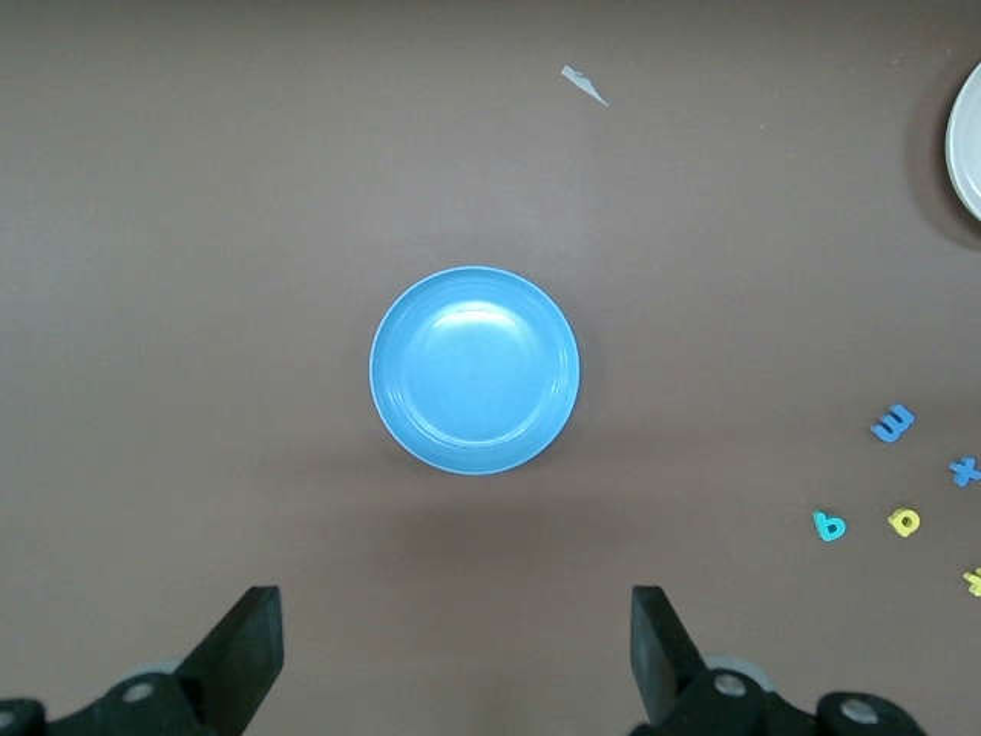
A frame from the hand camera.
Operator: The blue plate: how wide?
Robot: 20 cm
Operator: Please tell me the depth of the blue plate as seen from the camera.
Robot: 57 cm
